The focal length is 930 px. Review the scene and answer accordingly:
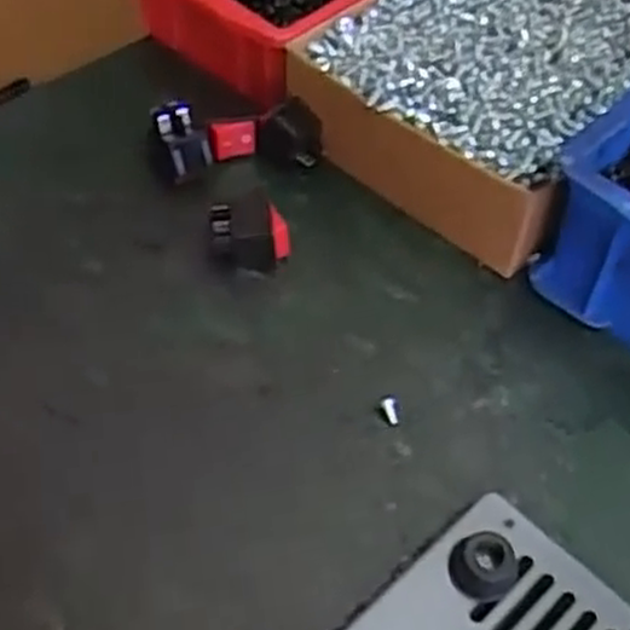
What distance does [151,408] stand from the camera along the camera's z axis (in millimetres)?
415

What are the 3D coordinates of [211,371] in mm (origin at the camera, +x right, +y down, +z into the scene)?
(-47, 26, 426)

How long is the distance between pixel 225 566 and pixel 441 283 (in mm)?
181

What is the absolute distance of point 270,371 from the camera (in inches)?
16.70

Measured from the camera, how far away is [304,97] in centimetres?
49.8

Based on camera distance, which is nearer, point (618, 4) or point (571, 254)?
point (571, 254)

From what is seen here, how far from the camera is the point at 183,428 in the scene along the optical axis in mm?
408

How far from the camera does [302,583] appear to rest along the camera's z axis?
359 millimetres

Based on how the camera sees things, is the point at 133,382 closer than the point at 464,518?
No

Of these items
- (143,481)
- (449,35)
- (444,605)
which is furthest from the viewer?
(449,35)

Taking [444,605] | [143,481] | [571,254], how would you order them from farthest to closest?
[571,254]
[143,481]
[444,605]

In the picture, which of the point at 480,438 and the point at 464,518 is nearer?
the point at 464,518

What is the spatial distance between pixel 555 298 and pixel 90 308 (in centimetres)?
22.5

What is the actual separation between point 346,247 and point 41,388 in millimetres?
163

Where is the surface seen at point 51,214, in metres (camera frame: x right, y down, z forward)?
(-0.134, -0.051, 0.484)

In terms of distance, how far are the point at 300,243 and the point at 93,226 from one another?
10.5 centimetres

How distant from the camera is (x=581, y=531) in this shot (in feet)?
1.254

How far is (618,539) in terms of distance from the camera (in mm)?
381

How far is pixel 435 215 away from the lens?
18.66 inches

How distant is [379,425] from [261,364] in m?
0.062

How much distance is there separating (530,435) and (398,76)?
0.193 m

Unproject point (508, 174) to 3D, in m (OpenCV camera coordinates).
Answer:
(0.092, -0.067, 0.440)

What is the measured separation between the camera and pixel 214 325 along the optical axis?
44.2 cm
